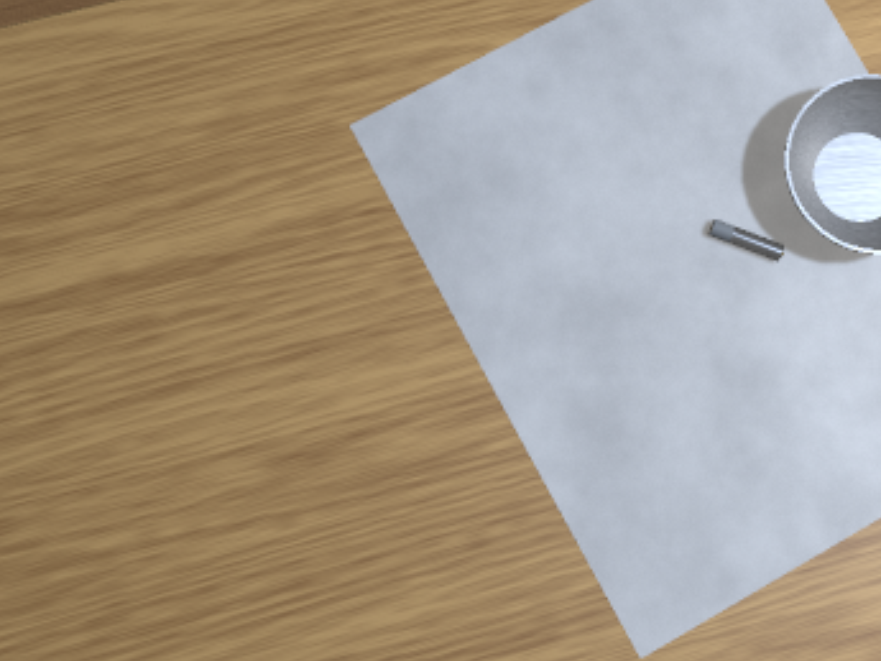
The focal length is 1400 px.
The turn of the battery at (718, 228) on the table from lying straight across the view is 21°.
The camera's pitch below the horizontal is 84°.
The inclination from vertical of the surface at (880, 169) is 90°.
